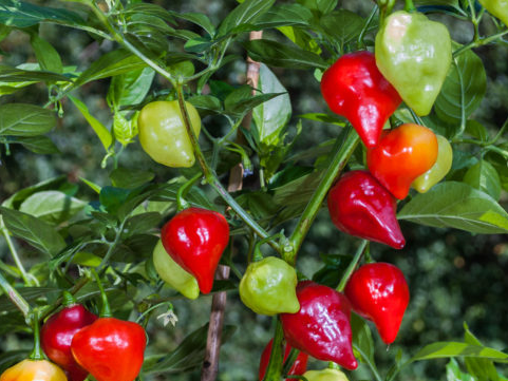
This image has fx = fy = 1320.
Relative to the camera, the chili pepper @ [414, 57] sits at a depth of 36.3cm.
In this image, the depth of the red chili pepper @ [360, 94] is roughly 37.8cm.
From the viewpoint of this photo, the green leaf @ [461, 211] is 41.8cm away.
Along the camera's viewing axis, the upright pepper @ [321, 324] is 39.7cm out.
